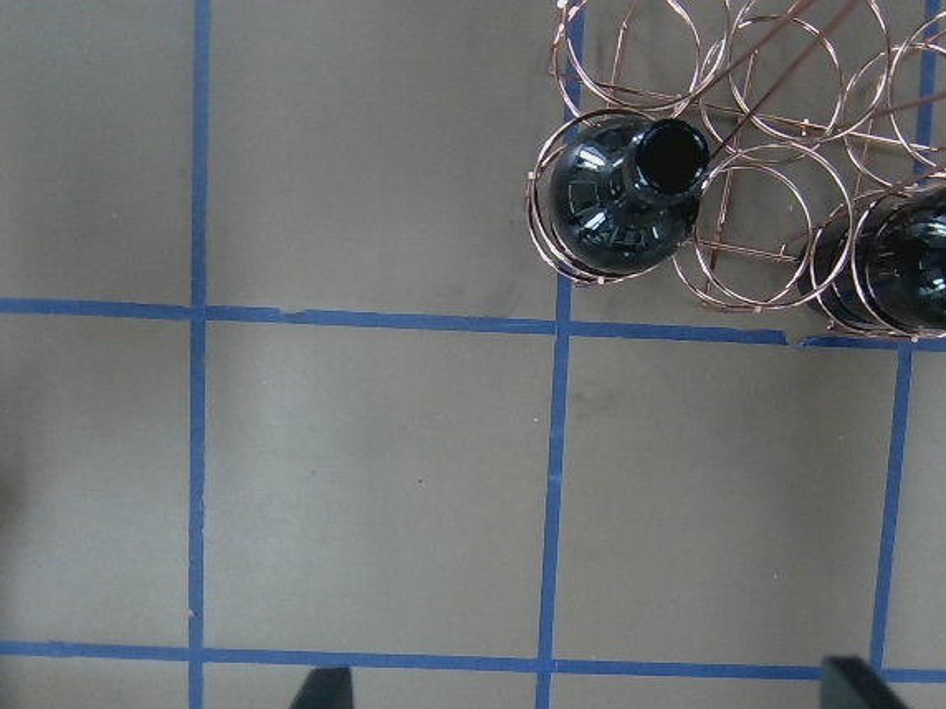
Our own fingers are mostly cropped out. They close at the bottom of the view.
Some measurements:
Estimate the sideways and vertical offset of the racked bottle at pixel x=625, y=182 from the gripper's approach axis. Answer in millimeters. right by 25 and up by 125
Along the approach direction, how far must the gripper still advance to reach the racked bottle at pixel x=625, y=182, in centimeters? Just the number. 13.1
